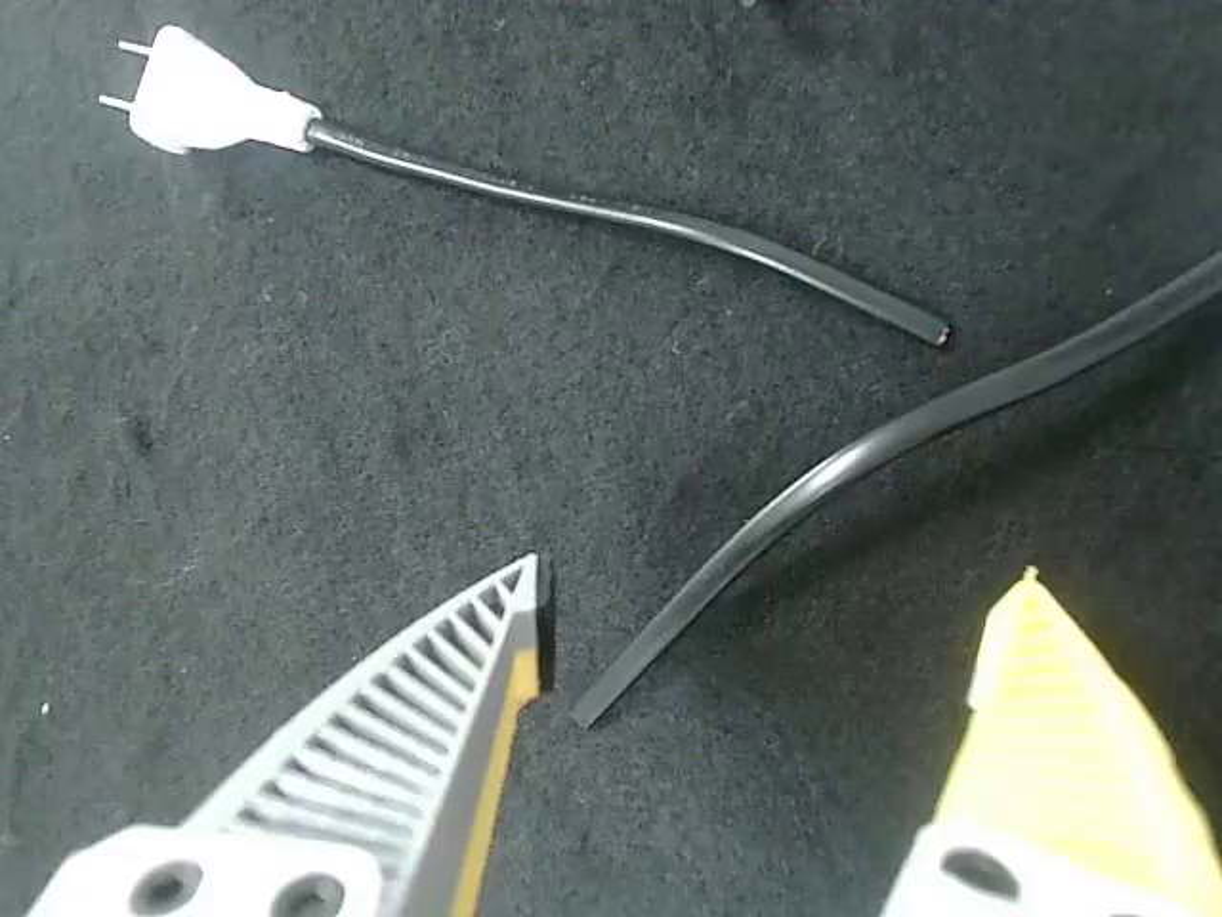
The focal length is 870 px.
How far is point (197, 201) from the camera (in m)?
0.189
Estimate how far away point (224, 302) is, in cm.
18.4
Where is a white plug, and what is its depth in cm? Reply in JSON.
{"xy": [197, 104], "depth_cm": 18.0}
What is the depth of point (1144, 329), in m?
0.128
